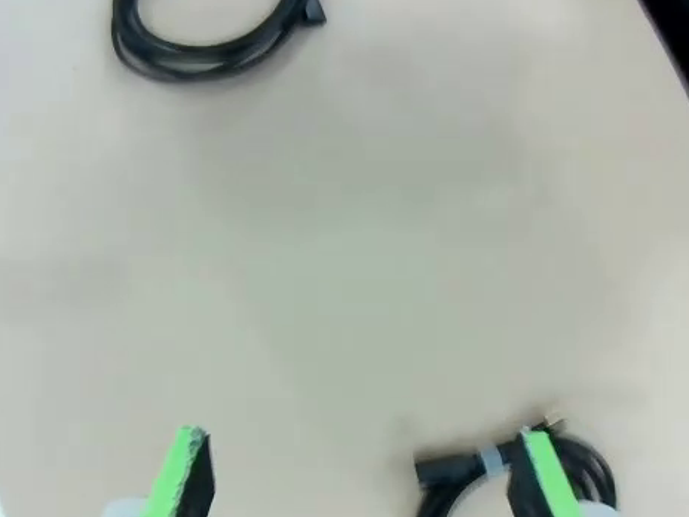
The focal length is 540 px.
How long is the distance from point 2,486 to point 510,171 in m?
0.404

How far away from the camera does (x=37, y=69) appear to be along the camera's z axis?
1.104 ft

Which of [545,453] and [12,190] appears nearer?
[545,453]

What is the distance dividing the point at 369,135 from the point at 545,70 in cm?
14.6

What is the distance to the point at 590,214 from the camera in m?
0.344

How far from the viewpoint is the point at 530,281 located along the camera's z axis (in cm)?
33.3

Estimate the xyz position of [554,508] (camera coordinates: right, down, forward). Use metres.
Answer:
(0.043, 0.050, 0.095)

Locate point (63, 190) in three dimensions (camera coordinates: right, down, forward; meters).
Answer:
(-0.187, -0.047, 0.323)

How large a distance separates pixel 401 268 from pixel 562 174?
133mm

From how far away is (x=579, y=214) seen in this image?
0.344m

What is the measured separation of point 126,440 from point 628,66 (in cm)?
45.5

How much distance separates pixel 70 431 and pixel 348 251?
211mm

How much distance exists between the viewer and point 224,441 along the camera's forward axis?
0.995ft

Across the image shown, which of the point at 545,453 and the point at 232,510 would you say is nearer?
the point at 545,453

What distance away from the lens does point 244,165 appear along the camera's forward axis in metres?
0.333

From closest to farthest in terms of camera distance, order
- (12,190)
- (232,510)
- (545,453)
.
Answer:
(545,453), (232,510), (12,190)

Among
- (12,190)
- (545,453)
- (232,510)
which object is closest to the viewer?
(545,453)

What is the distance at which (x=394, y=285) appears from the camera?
32.7 centimetres

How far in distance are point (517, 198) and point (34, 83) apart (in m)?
0.352

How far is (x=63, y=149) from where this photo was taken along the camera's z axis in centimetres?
32.7

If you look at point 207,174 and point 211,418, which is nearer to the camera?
point 211,418

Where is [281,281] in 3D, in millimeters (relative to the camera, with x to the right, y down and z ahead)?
(-38, 14, 322)

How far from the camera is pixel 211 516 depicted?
0.294 m
